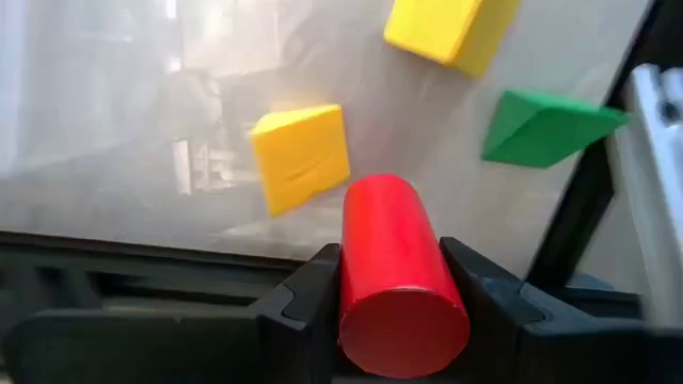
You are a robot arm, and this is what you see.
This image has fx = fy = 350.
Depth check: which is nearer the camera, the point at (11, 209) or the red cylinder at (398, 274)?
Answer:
Closer: the red cylinder at (398, 274)
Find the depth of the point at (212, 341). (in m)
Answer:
That's 0.035m.
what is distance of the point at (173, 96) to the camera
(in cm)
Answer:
The point at (173, 96) sits about 13.2cm away.
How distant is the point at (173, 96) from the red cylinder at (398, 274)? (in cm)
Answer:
Around 11.1cm.
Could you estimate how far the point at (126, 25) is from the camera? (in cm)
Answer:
Estimated at 12.1cm.
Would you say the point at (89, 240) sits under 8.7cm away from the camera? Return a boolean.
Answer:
False
